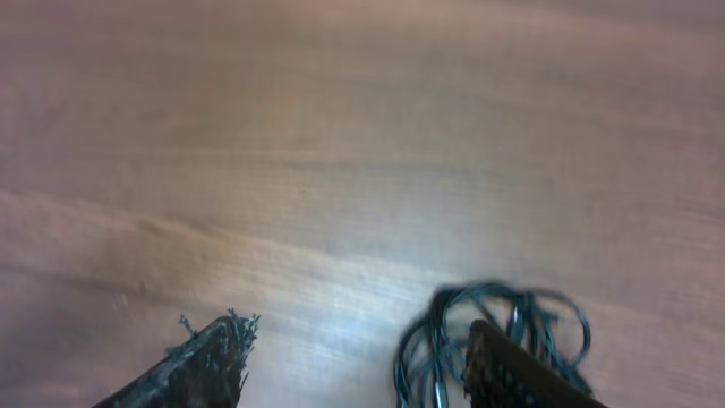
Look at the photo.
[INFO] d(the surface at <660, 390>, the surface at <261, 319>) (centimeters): 35.4
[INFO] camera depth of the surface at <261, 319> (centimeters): 34.4
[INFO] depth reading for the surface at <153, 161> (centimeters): 40.8
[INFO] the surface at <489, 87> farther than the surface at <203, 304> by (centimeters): 7.9
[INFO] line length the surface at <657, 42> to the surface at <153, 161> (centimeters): 61.3
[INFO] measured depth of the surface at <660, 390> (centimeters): 31.0
